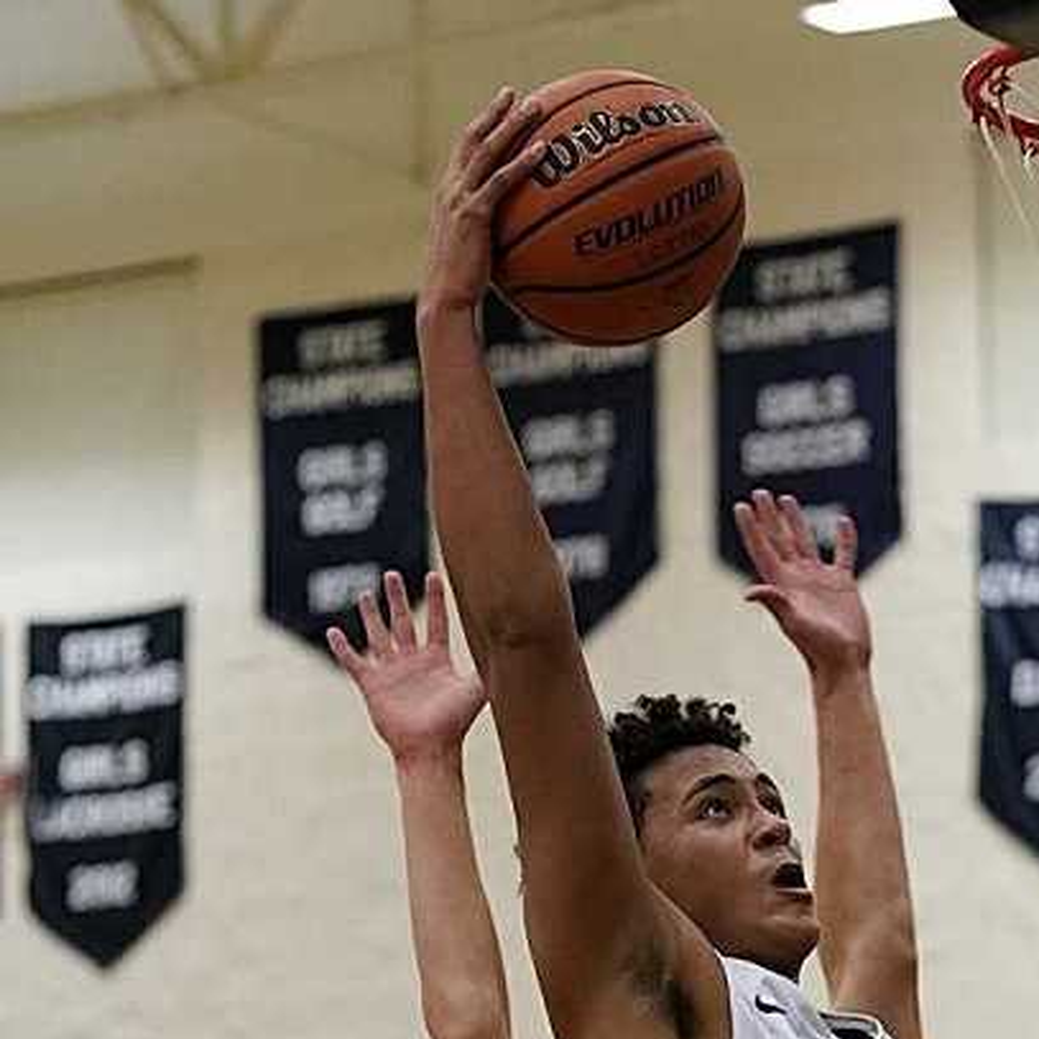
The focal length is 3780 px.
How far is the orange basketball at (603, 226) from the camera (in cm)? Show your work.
Endpoints: (617, 70), (617, 347)
True size ≈ 27.1 cm
Size in pixels = 347 − 70 = 277 px
Depth = focal length × true size / size in pixels = 3780 × 27.1 / 277 = 369.8 cm
